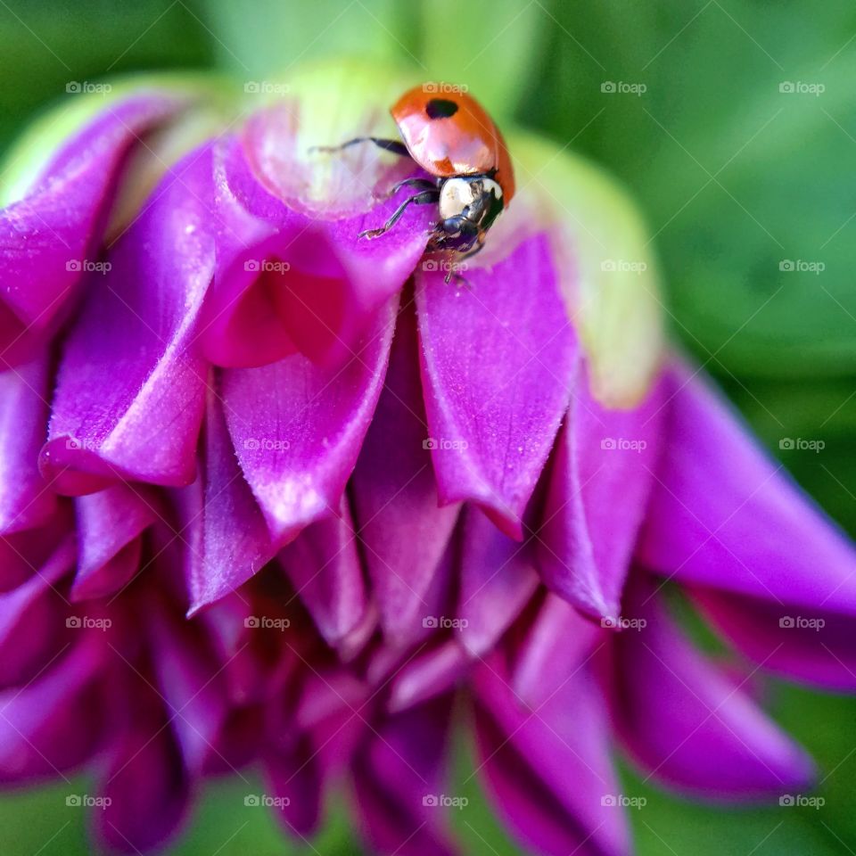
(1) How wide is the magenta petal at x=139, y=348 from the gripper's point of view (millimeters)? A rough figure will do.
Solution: 5
